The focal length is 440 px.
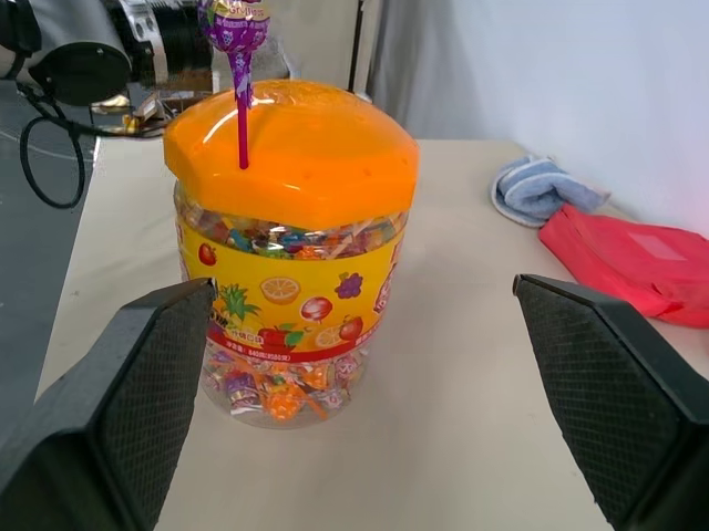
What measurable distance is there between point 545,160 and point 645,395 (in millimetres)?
672

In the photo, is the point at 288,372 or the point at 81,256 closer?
the point at 288,372

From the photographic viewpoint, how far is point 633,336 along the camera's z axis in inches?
2.68

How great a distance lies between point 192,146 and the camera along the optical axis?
0.21 m

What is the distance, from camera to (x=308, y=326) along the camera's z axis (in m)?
0.25

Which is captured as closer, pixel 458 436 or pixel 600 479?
pixel 600 479

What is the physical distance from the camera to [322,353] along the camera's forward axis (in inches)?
10.54

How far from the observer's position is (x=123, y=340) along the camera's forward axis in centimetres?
6.7

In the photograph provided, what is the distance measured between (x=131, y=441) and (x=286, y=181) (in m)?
0.15

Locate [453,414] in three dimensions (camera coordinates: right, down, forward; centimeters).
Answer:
(8.5, 11.9, 34.1)

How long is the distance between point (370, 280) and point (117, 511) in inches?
7.68

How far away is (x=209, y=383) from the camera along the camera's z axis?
31.3 cm

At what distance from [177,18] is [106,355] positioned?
0.34 m

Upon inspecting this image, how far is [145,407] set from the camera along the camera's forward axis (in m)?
0.07

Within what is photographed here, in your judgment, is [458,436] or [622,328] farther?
[458,436]

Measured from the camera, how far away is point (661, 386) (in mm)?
60

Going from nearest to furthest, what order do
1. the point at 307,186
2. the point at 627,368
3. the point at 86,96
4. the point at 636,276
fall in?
the point at 627,368, the point at 307,186, the point at 86,96, the point at 636,276

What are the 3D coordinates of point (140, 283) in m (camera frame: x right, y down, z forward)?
(-0.187, 0.019, 0.395)

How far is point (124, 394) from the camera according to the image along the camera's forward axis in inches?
2.37

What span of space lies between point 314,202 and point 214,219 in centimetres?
5.4

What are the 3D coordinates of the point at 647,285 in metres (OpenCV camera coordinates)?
(0.330, 0.025, 0.470)

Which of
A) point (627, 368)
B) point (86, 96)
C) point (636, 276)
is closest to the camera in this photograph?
point (627, 368)
